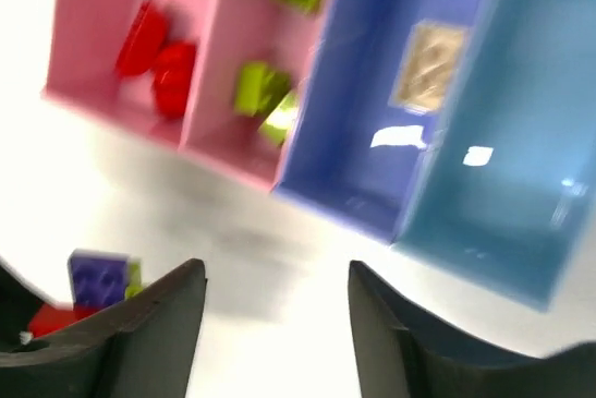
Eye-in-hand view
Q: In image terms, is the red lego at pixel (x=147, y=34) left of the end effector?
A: Yes.
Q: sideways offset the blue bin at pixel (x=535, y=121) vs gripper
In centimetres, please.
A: 14.3 cm to the right to line up with the blue bin at pixel (x=535, y=121).
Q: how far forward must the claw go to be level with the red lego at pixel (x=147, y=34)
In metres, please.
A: 0.238 m from the fingertips.
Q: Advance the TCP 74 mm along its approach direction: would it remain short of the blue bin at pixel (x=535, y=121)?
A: Yes.
